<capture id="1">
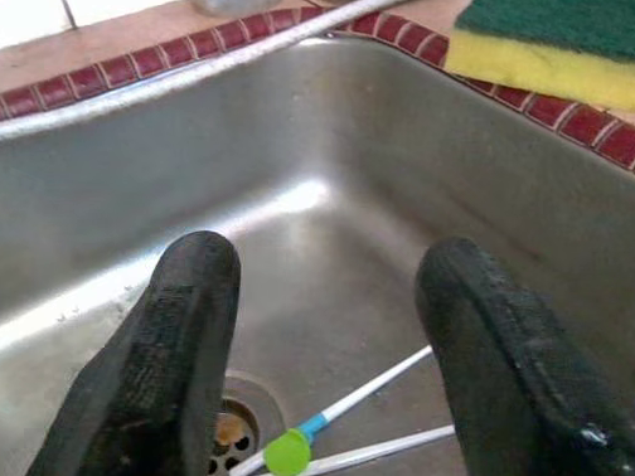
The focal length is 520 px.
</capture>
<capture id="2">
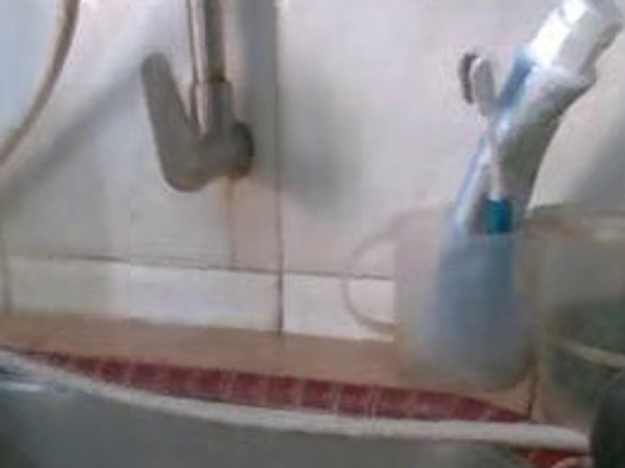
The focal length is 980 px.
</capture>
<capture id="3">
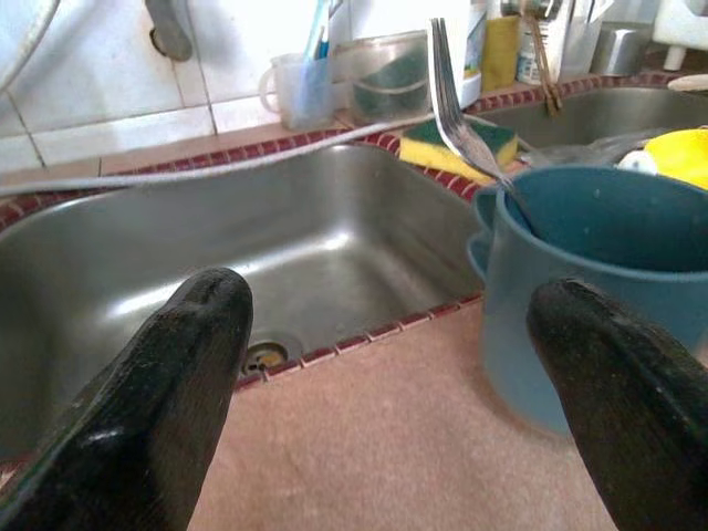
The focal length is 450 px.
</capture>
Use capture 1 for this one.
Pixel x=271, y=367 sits 340mm from the camera.
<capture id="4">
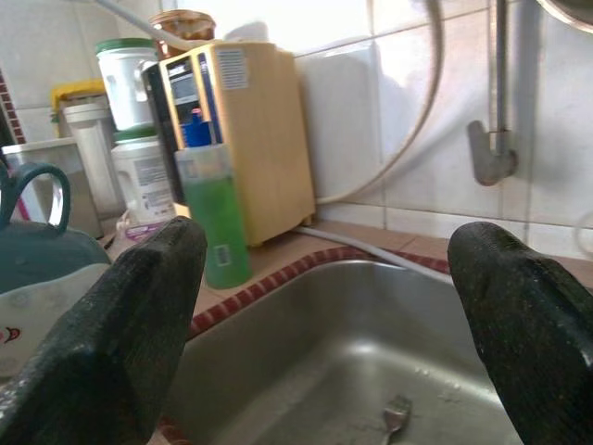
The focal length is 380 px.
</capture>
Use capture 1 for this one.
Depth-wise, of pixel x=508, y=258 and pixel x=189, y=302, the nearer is pixel x=189, y=302.
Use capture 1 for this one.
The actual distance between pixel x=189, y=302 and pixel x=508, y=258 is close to 277mm.
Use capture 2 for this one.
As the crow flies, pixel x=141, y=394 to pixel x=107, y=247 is 132mm.
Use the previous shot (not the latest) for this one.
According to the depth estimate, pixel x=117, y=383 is 61mm from the camera.
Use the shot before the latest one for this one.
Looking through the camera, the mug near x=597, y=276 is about 135mm away.
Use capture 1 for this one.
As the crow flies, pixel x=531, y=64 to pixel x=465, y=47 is 33mm.
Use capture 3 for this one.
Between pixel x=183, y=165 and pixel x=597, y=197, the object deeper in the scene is pixel x=183, y=165.
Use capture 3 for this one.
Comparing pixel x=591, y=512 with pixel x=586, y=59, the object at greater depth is pixel x=586, y=59.
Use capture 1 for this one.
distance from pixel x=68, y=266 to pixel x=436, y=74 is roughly 271mm
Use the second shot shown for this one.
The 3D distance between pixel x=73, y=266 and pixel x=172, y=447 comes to 162mm.
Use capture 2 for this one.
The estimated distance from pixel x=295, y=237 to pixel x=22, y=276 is 191mm.
